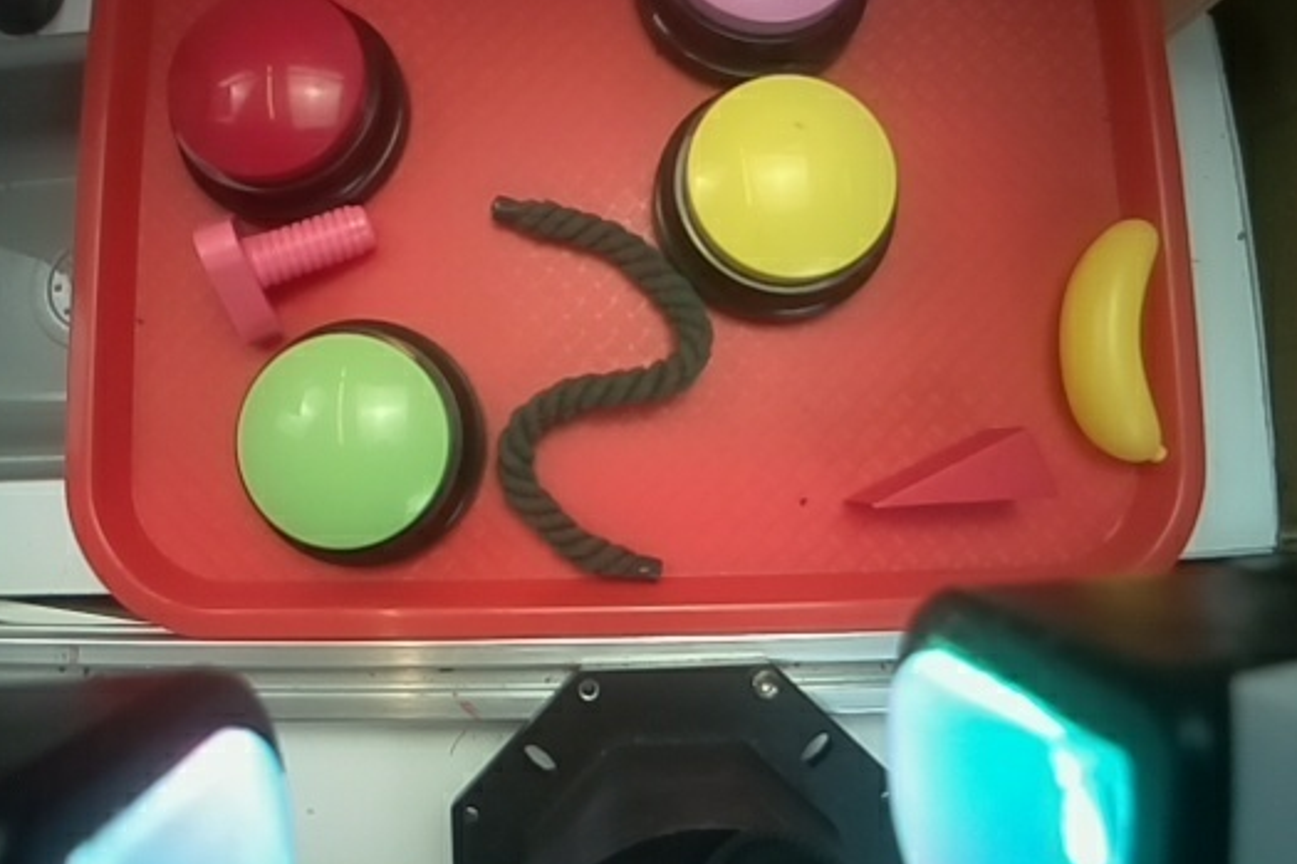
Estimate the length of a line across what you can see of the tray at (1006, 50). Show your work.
Physical size ~ 40.5 cm
Opposite edges: (78, 244), (1184, 222)
Size in the image = sqrt((1184 - 78)**2 + (244 - 222)**2) = 1106 px
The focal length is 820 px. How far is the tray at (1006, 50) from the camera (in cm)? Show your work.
Depth = focal length * physical size / size in the image = 820 * 40.5 / 1106 = 30.0 cm
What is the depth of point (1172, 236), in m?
0.287
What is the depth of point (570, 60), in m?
0.304
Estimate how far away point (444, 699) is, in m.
0.287
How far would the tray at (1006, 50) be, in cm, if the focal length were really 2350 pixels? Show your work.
Depth = focal length * physical size / size in the image = 2350 * 40.5 / 1106 = 86.1 cm
